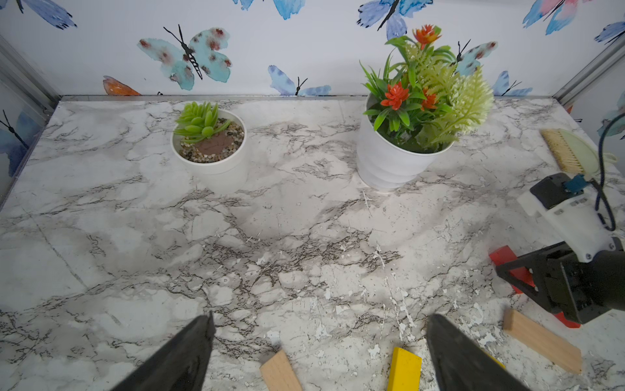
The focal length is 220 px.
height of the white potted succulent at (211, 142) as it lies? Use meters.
about 0.111 m

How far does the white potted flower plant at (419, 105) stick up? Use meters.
about 0.191 m

